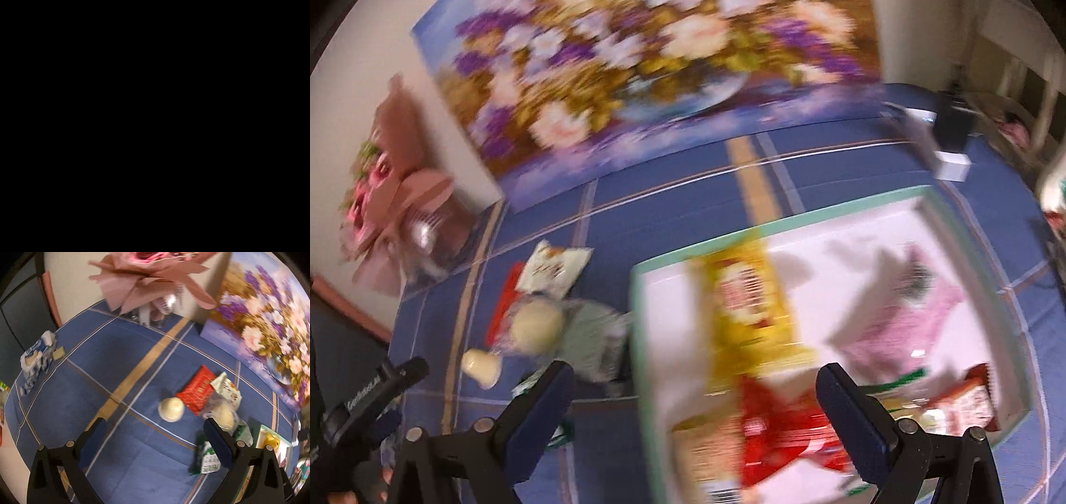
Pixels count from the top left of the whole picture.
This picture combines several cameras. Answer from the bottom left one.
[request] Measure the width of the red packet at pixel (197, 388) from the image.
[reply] ~0.053m
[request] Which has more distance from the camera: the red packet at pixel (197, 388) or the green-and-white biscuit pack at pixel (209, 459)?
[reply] the red packet
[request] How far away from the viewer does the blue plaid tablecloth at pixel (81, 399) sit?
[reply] ~0.211m
